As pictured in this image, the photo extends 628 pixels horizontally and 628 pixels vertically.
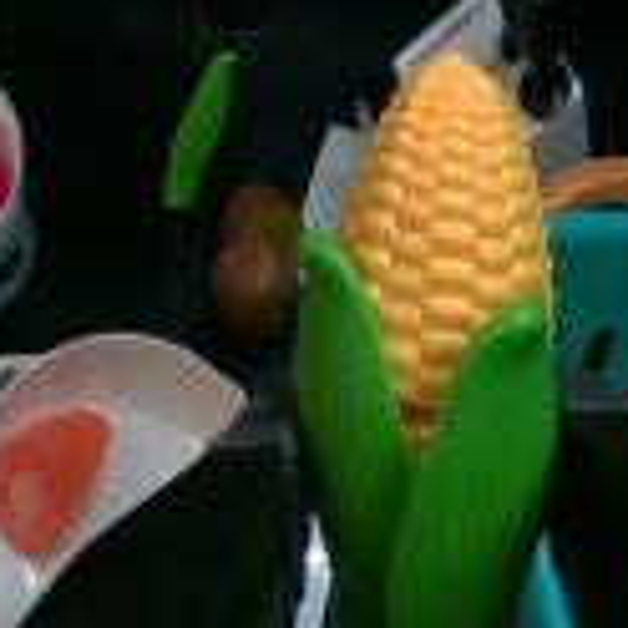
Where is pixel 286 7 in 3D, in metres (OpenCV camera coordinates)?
(-0.018, -0.150, 0.521)

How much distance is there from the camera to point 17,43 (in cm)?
46.7

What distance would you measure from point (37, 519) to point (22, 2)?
0.282 meters

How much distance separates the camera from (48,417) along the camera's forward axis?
1.004ft

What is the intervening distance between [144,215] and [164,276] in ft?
0.109

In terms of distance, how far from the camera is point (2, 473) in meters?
0.294

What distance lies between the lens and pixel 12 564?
297mm

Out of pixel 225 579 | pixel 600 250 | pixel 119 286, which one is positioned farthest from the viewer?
pixel 119 286

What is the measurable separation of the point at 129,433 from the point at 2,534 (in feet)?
0.175

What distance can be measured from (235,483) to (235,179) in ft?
1.127

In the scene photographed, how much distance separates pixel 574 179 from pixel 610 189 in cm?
1.6

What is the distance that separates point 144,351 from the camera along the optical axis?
1.044ft

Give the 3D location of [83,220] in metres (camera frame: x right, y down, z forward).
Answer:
(-0.115, -0.035, 0.410)

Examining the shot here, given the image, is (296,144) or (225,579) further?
(296,144)

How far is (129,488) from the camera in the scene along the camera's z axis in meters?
0.316

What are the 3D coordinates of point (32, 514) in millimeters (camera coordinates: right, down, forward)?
(-100, 54, 293)

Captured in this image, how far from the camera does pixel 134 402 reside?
1.062 feet

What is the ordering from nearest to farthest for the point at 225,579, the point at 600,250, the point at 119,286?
the point at 225,579
the point at 600,250
the point at 119,286

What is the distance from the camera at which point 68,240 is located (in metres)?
0.402

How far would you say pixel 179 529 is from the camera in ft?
0.308

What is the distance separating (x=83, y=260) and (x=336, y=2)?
231mm

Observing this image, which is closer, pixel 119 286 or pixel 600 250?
pixel 600 250

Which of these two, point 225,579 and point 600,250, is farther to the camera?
point 600,250
